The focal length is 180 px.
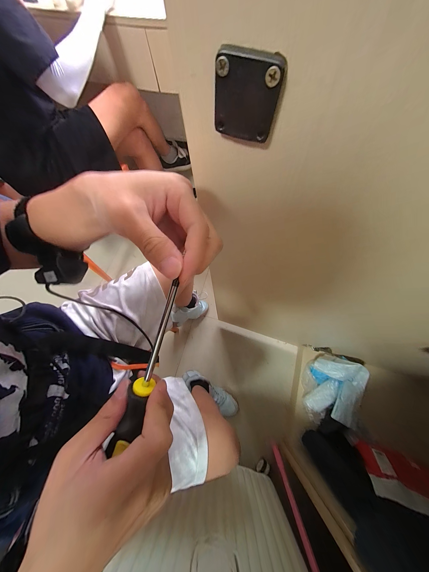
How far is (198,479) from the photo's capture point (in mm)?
360

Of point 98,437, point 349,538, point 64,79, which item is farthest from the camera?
point 64,79

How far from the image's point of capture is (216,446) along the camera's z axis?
1.246 ft

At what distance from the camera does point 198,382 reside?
29.76 inches

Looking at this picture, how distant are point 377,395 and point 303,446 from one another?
1.295 ft

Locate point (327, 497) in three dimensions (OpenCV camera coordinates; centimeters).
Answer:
(30.0, 56.4, 48.1)

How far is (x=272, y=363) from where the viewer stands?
884 millimetres

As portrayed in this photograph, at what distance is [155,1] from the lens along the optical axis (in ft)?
1.89

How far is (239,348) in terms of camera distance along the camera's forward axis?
92.7 cm

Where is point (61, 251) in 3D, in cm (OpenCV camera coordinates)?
(-19.0, -4.3, 22.4)

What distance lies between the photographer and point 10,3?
0.37 metres

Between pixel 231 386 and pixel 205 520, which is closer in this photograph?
pixel 205 520

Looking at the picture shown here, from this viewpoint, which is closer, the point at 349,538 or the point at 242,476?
the point at 349,538

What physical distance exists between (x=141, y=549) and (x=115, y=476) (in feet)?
1.66

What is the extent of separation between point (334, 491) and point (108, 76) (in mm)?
1464

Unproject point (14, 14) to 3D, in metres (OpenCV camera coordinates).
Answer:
(-0.422, -0.573, 0.380)

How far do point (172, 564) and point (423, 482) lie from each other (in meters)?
0.85

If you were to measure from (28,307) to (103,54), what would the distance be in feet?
2.63

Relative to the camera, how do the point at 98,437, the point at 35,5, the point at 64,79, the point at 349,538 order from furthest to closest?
the point at 35,5 > the point at 64,79 > the point at 349,538 > the point at 98,437

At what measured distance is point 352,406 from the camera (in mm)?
698

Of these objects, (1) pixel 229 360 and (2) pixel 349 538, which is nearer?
(2) pixel 349 538

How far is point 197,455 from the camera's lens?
0.36 meters

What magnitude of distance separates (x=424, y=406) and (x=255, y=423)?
2.081 ft
